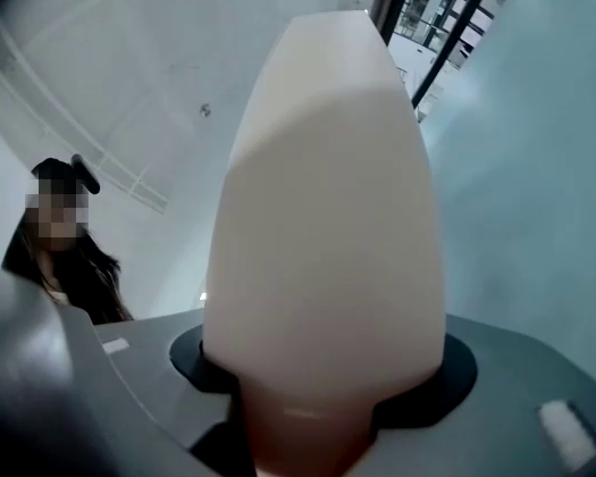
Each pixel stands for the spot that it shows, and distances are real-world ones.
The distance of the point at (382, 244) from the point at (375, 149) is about 3.5 centimetres.
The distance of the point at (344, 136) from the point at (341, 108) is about 1.6 centimetres.
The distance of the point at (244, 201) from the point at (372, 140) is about 5.4 centimetres.
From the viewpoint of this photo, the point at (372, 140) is 5.5 centimetres away.
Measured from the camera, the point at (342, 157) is 5.6 centimetres away.
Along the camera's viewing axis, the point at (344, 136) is 5.7 centimetres out.
